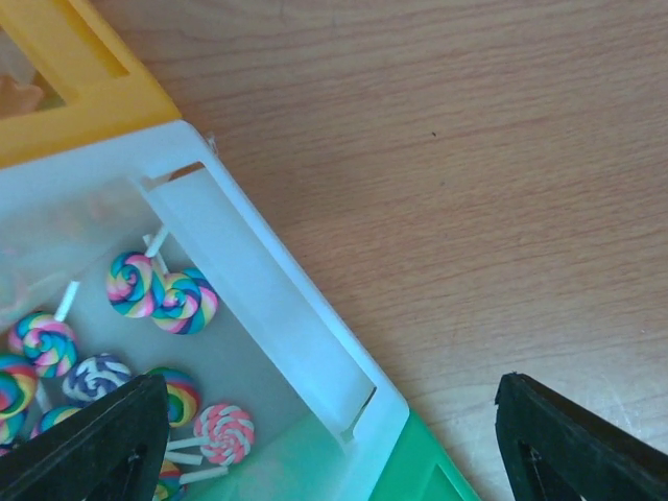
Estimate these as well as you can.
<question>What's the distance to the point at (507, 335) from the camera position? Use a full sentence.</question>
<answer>From where the picture was taken, the point at (507, 335) is about 0.164 m away.</answer>
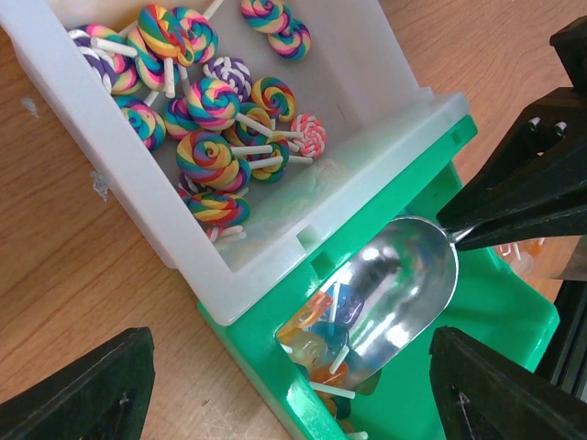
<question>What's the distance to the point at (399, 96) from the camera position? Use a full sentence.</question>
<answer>From where the picture was taken, the point at (399, 96) is about 0.200 m away.</answer>
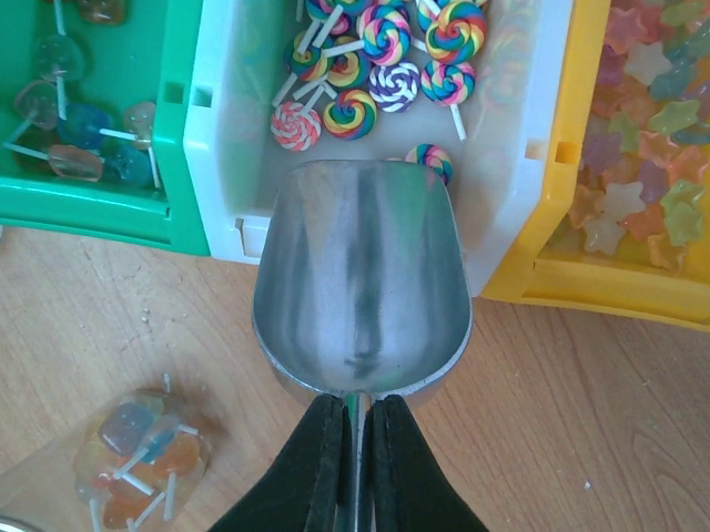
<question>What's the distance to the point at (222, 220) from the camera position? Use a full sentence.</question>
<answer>From where the picture was taken, the point at (222, 220) is about 0.172 m away.</answer>
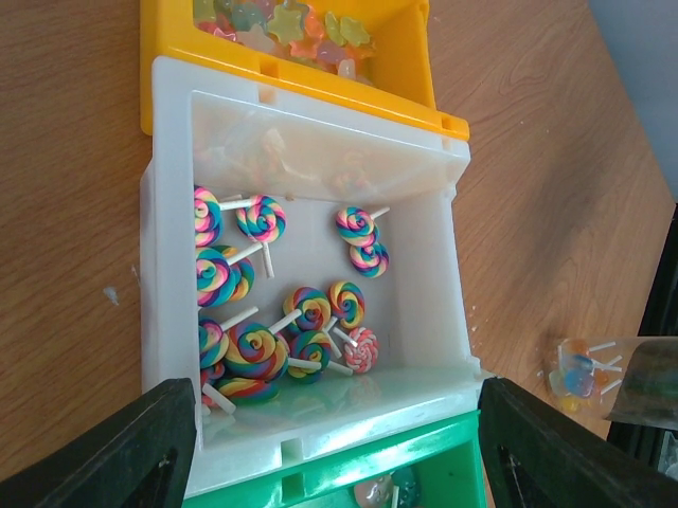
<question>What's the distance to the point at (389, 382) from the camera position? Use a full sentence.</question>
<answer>From where the picture was taken, the point at (389, 382) is about 0.195 m away.</answer>
